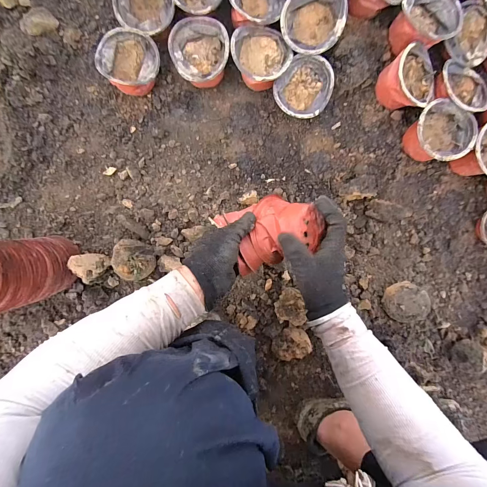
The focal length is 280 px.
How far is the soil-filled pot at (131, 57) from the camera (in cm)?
47.2
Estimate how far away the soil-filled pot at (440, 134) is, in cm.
49.8
